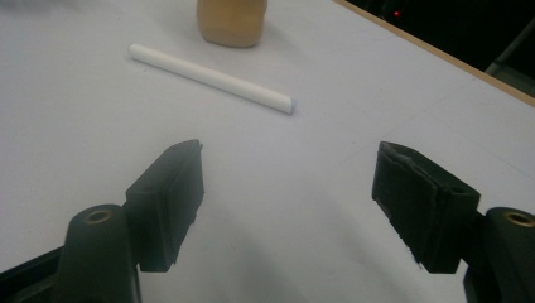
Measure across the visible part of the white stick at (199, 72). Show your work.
Real size ~ 14.4 cm
Endpoints: (129, 48), (293, 106)
Size in the image = sqrt((293 - 129)**2 + (106 - 48)**2) = 174 px
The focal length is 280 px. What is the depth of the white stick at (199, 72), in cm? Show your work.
Distance = focal length * real size / size in the image = 280 * 14.4 / 174 = 23.2 cm
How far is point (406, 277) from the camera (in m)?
0.141
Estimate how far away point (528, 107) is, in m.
0.317
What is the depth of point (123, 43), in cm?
24.4
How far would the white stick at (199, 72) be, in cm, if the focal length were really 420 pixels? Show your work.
Distance = focal length * real size / size in the image = 420 * 14.4 / 174 = 34.8 cm
